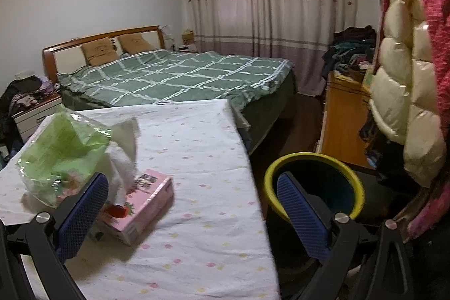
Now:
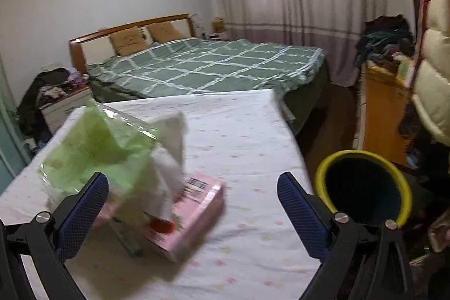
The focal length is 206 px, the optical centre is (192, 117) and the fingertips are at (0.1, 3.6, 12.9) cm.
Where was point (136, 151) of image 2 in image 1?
[94, 147]
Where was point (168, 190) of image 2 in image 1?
[122, 181]
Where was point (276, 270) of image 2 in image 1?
[218, 253]
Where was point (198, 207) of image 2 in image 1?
[148, 197]
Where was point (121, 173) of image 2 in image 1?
[83, 165]
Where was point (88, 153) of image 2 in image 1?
[57, 151]
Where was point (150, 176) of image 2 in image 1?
[106, 168]
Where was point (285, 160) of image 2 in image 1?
[232, 160]
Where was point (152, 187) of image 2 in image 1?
[108, 177]
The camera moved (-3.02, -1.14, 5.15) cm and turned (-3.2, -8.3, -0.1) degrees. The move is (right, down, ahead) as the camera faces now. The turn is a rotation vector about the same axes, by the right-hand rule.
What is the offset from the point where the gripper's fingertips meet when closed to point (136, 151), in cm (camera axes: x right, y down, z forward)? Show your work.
In image 1: (94, 147)
Lens distortion: too large to triangulate
Depth by eye ≈ 21.0 cm
Right of the camera ≈ -6.0 cm
Down from the camera ≈ 3.6 cm
From the fingertips = (right, down, depth) - fingertips = (-6.0, 3.6, 21.0) - (0.1, 3.6, 12.9) = (-6.1, 0.0, 8.1) cm
Between the fingers? no
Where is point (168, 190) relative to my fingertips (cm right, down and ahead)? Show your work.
In image 1: (122, 181)
Lens distortion: too large to triangulate
Depth by eye ≈ 23.1 cm
Right of the camera ≈ -2.8 cm
Down from the camera ≈ 8.7 cm
From the fingertips = (right, down, depth) - fingertips = (-2.8, 8.7, 23.1) - (0.1, 3.6, 12.9) = (-2.9, 5.1, 10.2) cm
Between the fingers? no
